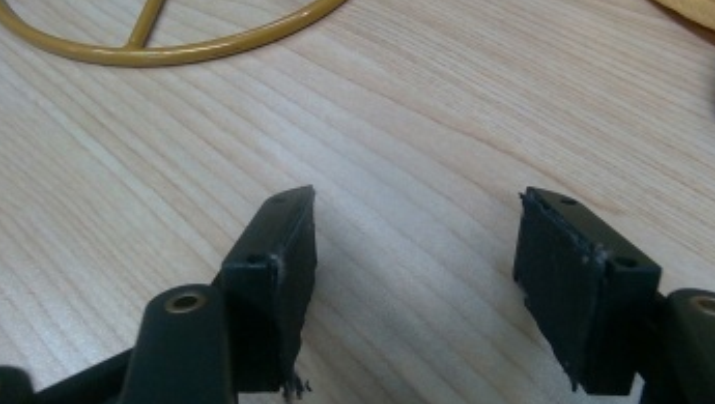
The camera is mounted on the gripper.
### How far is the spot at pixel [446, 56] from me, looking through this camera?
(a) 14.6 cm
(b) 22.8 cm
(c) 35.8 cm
(a) 14.6 cm

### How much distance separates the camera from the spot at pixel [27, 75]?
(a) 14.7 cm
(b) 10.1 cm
(a) 14.7 cm

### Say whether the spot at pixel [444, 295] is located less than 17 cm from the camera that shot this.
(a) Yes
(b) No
(a) Yes

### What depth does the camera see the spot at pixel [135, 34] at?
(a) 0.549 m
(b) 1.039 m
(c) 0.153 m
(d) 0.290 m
(c) 0.153 m

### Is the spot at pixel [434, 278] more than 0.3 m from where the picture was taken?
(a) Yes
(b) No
(b) No

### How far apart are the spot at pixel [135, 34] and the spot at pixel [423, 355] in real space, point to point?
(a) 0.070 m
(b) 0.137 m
(b) 0.137 m

